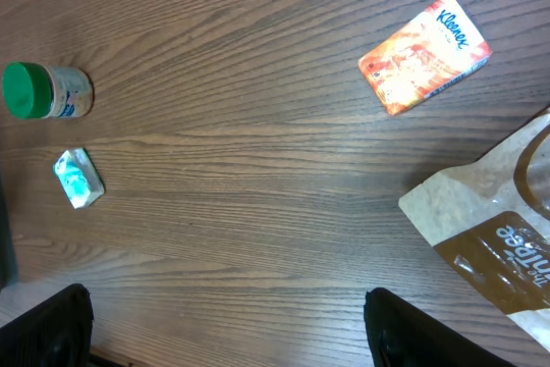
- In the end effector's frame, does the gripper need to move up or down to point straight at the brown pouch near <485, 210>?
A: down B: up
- A: down
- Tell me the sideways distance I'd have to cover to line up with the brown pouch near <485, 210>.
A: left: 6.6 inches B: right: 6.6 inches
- B: right: 6.6 inches
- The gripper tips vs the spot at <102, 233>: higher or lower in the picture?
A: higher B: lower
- B: lower
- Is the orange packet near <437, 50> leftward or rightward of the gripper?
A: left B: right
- B: right
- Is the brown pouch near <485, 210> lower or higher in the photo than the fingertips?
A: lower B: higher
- B: higher
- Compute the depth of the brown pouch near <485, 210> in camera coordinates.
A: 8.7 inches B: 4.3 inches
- A: 8.7 inches
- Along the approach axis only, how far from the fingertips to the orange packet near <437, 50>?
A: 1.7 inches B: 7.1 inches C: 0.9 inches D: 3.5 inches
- B: 7.1 inches
